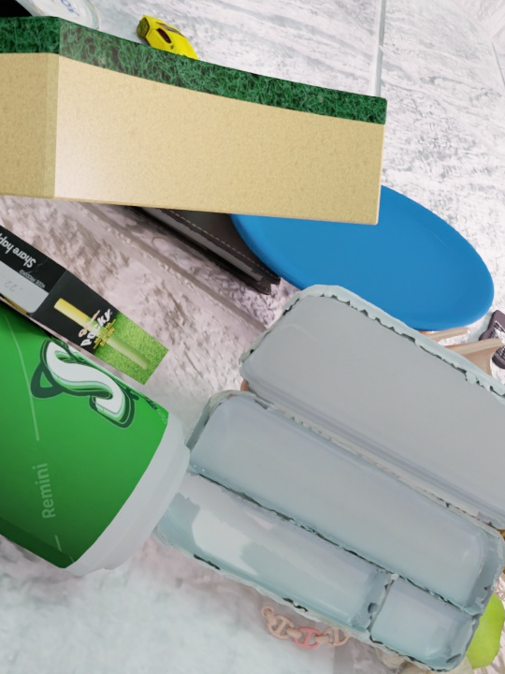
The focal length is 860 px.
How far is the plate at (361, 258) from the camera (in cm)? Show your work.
Opposite edges: (232, 216), (490, 306)
Real size ≈ 21.9 cm
Size in the image = √((490 − 232)² + (306 − 216)²) = 273 px
Distance from the camera = focal length × real size ÷ size in the image = 860 × 21.9 ÷ 273 = 69.0 cm
